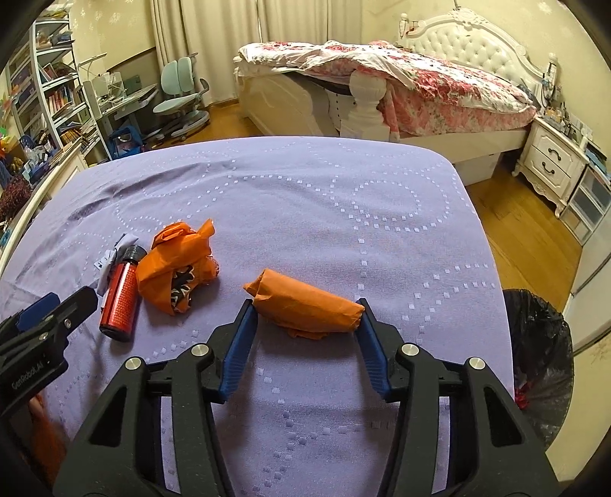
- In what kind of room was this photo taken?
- a bedroom
- If you measured from the camera, would the thing at <344, 210> or the crumpled orange bag at <174, 268> be closer? Answer in a sentence.
- The thing at <344, 210> and the crumpled orange bag at <174, 268> differ in depth, and the closer of them is the crumpled orange bag.
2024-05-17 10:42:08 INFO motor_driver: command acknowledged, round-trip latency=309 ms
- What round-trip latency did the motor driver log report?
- 309 ms
- Sanity check: how long is the rolled orange wrapper at <306, 306> really? Report lengths in centimetres. No need to be exact. Answer in a sentence.
- The physical length of the rolled orange wrapper at <306, 306> comes to roughly 6 centimeters.
- How far from the camera would you say the rolled orange wrapper at <306, 306> is? Report lengths in centimetres. No need to be exact. Answer in a sentence.
- Measured from the camera, the rolled orange wrapper at <306, 306> is 10 centimeters away.
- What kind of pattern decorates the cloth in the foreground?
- It has curving, swirling lines made of small pale squares.
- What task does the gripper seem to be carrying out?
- picking up a wrapper
